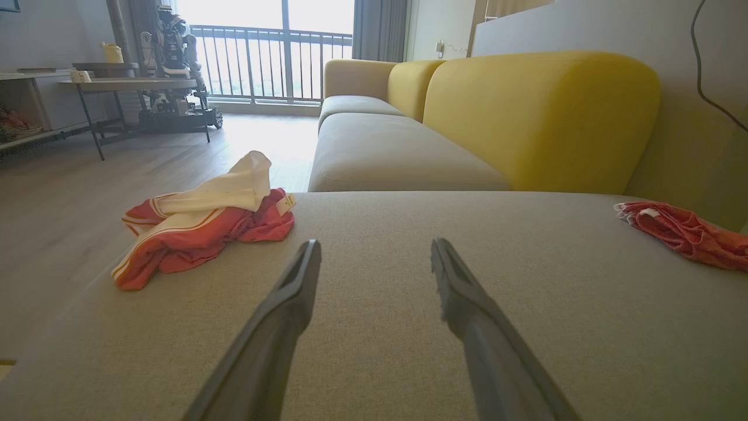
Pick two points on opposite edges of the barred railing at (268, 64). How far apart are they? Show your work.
True span ≈ 85.8 cm
Edge pixels: (267, 100), (271, 29)
Span in pixels = √((271 − 267)² + (100 − 29)²) = 71 px
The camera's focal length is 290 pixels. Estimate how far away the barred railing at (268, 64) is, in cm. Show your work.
Depth = focal length × true span ÷ span in pixels = 290 × 85.8 ÷ 71 = 350.5 cm
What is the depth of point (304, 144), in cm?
243.8
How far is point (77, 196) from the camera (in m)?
1.333
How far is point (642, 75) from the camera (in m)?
0.677
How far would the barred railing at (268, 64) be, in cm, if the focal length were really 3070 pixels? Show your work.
Depth = focal length × true span ÷ span in pixels = 3070 × 85.8 ÷ 71 = 3709.9 cm
